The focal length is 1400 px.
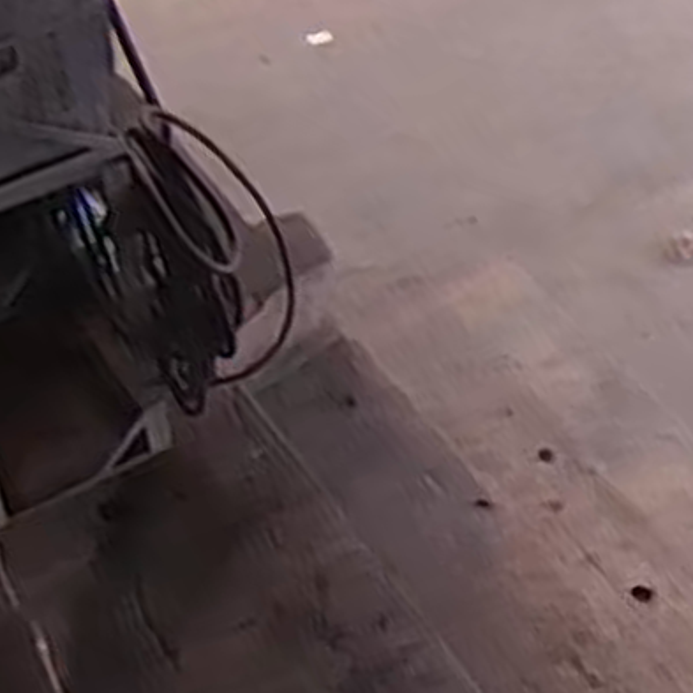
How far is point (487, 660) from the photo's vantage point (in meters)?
2.24

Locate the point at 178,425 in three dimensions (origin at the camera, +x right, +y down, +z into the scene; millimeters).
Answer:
(-264, 125, 2214)

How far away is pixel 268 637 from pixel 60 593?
0.31 meters

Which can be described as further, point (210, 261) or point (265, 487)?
point (265, 487)

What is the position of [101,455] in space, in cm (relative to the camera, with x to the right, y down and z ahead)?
(-37.5, 16.7, 215.5)

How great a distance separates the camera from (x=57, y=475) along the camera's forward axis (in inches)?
84.17

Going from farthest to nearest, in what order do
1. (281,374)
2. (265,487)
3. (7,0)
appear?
(281,374)
(265,487)
(7,0)

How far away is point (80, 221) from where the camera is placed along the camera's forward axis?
2206 millimetres

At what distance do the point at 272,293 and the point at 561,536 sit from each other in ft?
2.44

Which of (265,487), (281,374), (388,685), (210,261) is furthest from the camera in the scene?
(281,374)

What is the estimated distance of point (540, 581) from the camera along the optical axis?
7.634 feet

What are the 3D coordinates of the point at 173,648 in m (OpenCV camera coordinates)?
(-0.244, 0.426, 1.996)

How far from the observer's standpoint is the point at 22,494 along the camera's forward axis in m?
2.10

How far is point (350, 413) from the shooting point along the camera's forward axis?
2557 mm

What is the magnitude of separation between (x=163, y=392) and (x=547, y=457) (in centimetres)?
95.5

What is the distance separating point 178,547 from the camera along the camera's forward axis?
2.09 m

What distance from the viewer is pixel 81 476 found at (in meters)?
2.14

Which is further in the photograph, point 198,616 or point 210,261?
point 198,616

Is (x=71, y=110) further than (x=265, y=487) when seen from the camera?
No

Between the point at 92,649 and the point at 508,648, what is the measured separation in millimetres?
670

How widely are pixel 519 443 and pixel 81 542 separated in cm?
98.1

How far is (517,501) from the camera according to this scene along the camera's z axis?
8.719ft

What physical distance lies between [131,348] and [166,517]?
0.27m
